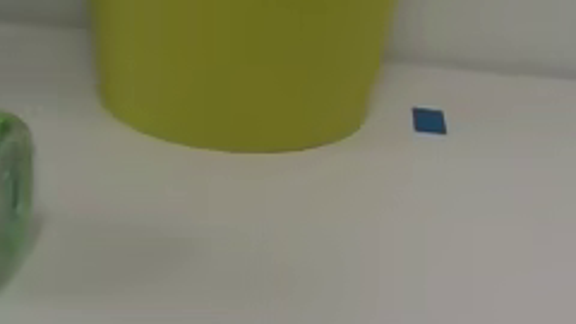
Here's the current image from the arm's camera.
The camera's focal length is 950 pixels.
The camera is 0.203 m above the work surface.
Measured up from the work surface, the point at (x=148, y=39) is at 0.053 m.
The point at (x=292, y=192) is 0.000 m above the work surface.
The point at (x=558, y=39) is 0.026 m above the work surface.
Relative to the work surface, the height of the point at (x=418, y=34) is 0.018 m.
